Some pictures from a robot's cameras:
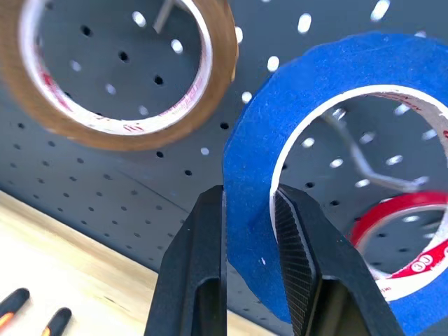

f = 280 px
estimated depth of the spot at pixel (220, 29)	128 millimeters.
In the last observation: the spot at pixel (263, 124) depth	95 millimeters.
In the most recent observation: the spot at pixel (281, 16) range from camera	134 millimeters.
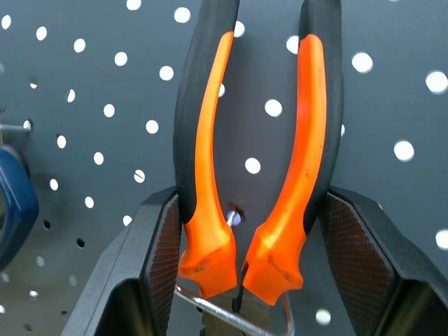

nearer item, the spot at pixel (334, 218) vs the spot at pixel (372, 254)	The spot at pixel (372, 254).
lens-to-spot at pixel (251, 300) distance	101 millimeters.
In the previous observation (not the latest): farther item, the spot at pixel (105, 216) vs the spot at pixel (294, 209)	The spot at pixel (105, 216).
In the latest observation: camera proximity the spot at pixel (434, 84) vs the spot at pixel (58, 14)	The spot at pixel (434, 84).
